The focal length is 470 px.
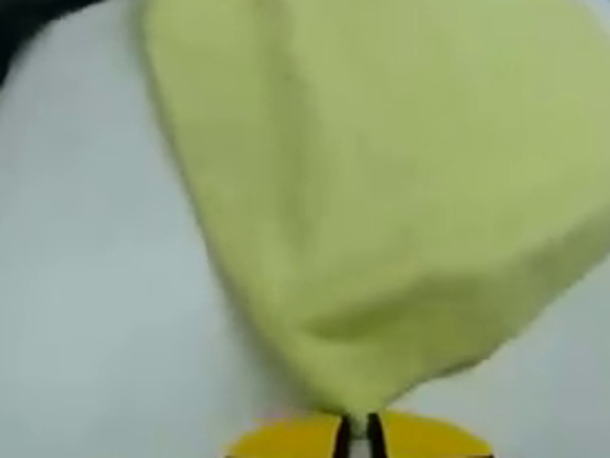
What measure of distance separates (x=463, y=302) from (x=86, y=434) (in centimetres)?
12.9

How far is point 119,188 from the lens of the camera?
0.157 metres

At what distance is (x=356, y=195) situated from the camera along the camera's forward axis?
17.3 centimetres

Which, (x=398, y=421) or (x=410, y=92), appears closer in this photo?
(x=398, y=421)

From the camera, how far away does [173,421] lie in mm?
128

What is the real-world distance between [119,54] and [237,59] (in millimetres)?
52

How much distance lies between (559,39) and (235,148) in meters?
0.260

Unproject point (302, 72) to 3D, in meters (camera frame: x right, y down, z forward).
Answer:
(-0.002, -0.066, 0.194)

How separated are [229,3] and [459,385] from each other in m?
0.191

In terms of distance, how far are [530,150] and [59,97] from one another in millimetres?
218

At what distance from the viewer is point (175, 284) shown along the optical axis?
147 millimetres

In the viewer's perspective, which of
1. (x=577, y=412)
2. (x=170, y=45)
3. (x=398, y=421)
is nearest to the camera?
(x=398, y=421)

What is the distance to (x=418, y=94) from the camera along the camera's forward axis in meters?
0.212

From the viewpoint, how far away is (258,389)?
0.454 ft

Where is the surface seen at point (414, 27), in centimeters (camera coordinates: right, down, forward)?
(5.8, -11.0, 23.8)

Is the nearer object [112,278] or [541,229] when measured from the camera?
[112,278]

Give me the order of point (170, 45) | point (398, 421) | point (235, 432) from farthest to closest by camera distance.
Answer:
1. point (170, 45)
2. point (235, 432)
3. point (398, 421)

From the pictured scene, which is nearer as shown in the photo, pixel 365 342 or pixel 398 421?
pixel 398 421

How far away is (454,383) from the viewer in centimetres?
15.3

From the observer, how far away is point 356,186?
0.174m

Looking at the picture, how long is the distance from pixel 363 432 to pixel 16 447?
0.103m

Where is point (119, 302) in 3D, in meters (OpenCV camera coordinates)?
(-0.058, 0.023, 0.140)

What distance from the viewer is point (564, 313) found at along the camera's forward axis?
180 millimetres
